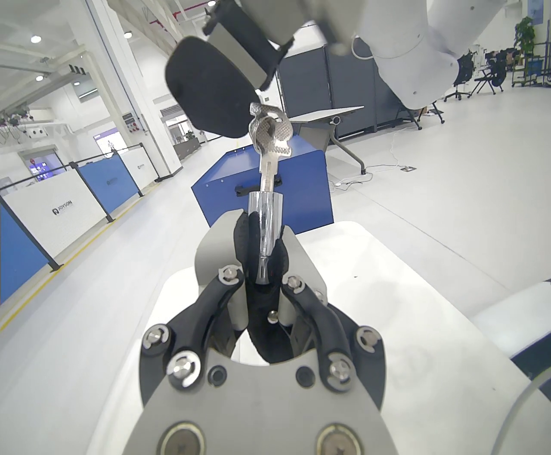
<question>Need the farther of the surface at 119,185 and the key seen at 270,139 from the camera.
Options: the surface at 119,185 | the key seen at 270,139</question>
<answer>the surface at 119,185</answer>
<question>distance camera the lock seen at 265,215
Options: 7 centimetres | 5 centimetres | 3 centimetres | 11 centimetres</question>
<answer>11 centimetres</answer>
<question>Which has the lower depth value, the surface at 369,108 or the surface at 125,391?
Options: the surface at 125,391 | the surface at 369,108</question>
<answer>the surface at 125,391</answer>
